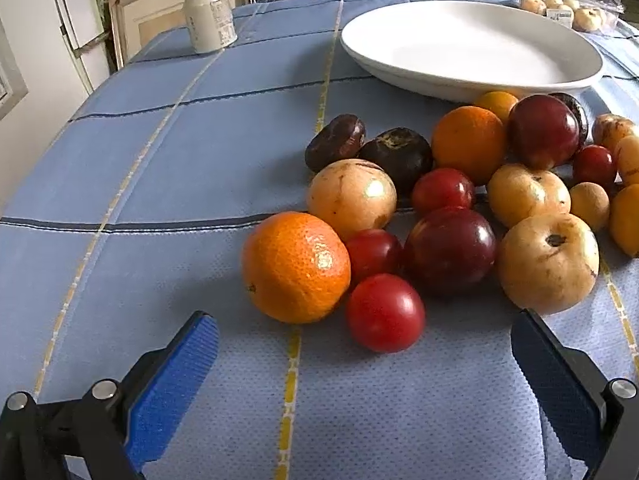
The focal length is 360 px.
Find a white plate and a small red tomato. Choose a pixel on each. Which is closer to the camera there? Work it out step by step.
White plate: pixel (444, 49), depth ≈ 34.8 cm
Small red tomato: pixel (385, 310), depth ≈ 13.2 cm
Comparison: 13.2 < 34.8
Closer to the camera: small red tomato
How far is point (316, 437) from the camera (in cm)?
12.0
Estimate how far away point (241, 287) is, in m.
0.173
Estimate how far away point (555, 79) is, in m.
0.292
